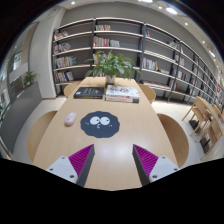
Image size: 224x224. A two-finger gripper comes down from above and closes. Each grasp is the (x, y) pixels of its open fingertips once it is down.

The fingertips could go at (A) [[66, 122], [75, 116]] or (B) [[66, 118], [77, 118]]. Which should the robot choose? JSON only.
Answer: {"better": "B", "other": "too_narrow"}

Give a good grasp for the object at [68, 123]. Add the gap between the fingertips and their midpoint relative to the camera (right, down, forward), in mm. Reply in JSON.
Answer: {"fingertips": [[64, 123], [73, 124]], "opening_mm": 59, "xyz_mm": [-240, 69, 443]}

